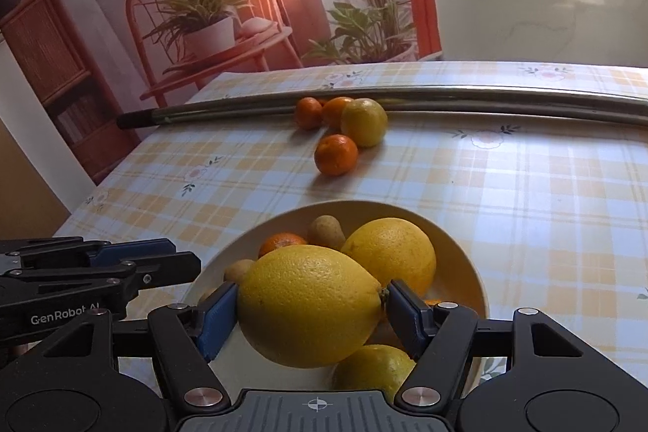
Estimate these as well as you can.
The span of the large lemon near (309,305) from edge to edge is 5 centimeters.
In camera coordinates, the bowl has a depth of 22 centimeters.
